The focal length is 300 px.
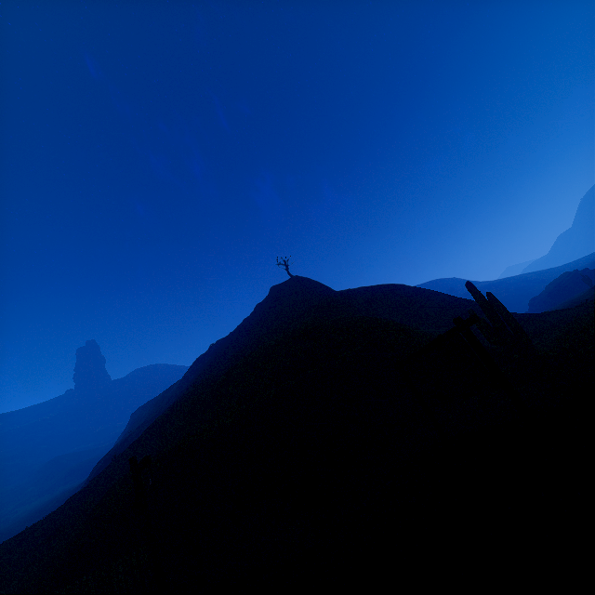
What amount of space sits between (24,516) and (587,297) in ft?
342

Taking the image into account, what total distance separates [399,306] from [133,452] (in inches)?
1090

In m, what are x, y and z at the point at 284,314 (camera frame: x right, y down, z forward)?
(-1.62, 2.07, 35.75)

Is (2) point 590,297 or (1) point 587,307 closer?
(1) point 587,307

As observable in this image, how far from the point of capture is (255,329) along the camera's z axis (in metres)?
37.9

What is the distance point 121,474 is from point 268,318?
2221 cm

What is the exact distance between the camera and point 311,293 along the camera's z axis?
38.8 m

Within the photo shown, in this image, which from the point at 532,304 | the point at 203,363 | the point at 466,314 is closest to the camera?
the point at 466,314

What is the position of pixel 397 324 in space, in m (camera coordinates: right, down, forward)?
(5.00, 1.37, 14.88)

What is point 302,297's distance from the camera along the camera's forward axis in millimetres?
37094

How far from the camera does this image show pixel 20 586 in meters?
13.5

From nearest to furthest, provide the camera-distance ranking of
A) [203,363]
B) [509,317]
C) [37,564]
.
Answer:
[509,317] < [37,564] < [203,363]

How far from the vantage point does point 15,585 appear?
50.5 ft

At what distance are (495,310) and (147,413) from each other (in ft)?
201

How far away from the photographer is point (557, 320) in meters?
21.9

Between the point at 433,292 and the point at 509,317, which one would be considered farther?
the point at 433,292

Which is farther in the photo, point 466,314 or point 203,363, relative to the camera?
point 203,363

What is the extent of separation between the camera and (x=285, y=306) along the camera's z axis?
3722 centimetres

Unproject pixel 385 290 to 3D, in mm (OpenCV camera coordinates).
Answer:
(10031, -796, 33969)

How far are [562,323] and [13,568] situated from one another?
3721 cm

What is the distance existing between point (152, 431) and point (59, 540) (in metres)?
7.57

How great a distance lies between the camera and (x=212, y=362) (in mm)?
37781

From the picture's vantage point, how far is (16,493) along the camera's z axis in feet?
253
